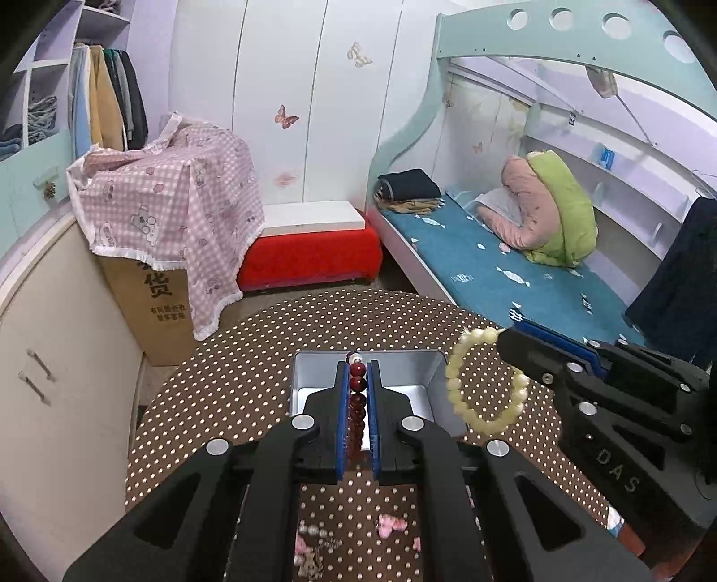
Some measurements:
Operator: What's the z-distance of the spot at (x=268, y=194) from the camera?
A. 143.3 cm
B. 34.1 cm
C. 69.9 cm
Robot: A.
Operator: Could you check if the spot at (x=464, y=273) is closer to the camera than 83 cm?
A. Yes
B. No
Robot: B.
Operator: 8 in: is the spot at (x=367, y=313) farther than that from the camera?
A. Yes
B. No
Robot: A.
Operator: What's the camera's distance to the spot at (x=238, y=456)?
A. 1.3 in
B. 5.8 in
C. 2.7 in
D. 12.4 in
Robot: C.
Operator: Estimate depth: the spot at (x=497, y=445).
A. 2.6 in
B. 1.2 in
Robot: A.
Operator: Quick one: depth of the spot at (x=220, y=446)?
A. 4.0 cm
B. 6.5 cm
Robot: B.
